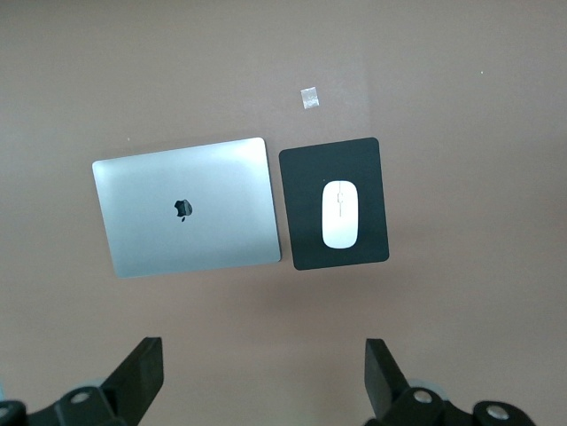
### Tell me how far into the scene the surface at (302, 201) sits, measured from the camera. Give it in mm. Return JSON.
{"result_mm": 577}

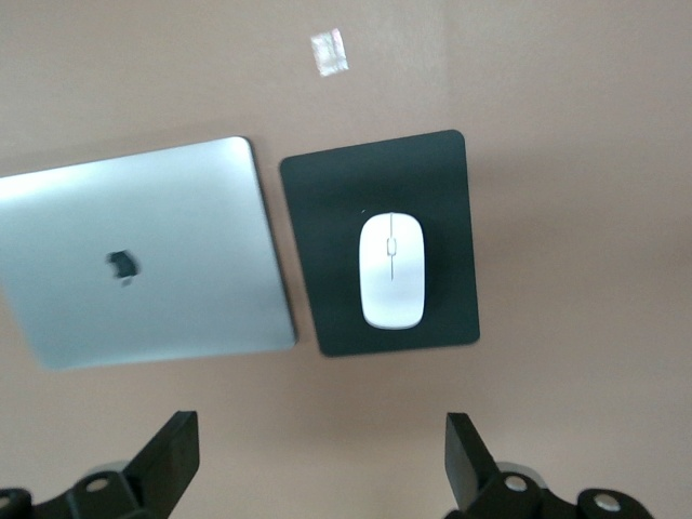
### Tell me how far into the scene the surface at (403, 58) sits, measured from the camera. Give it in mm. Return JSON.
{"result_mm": 333}

